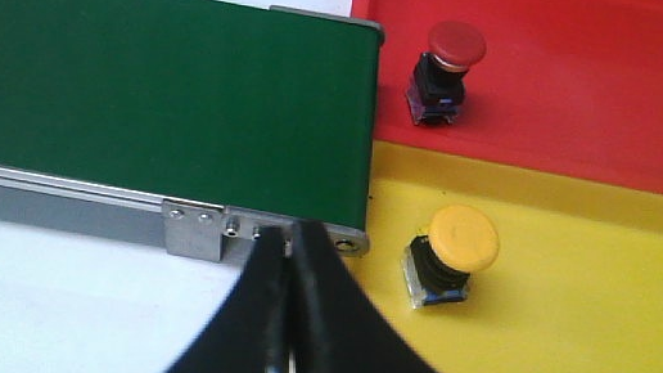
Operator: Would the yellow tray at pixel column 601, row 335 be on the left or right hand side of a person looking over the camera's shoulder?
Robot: right
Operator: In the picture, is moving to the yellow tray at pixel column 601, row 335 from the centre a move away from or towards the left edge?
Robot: away from
